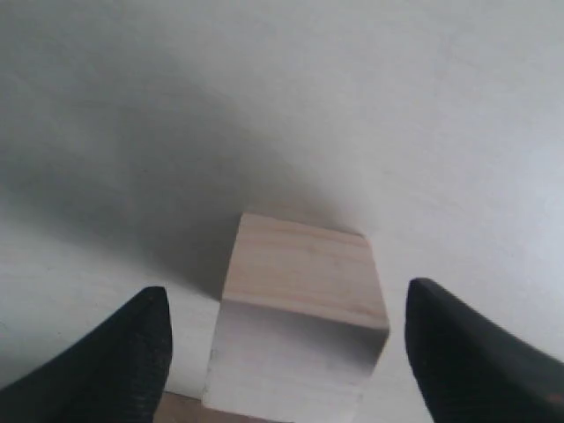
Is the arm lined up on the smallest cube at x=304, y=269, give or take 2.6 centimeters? yes
